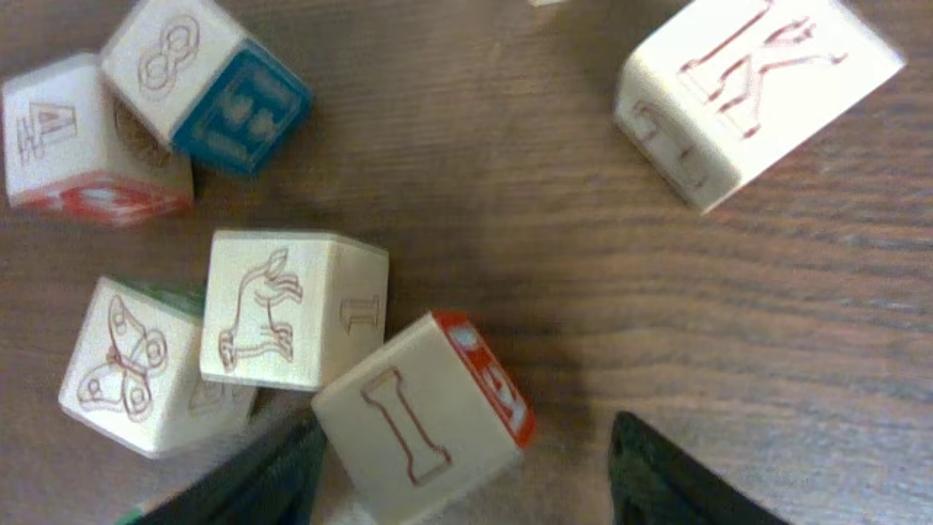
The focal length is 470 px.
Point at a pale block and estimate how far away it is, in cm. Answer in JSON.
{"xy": [426, 416], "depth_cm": 8.7}
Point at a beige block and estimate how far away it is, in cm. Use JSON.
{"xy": [750, 72], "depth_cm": 8.0}
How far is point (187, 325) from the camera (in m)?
0.101
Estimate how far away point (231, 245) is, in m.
0.102
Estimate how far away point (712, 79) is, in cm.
8.2
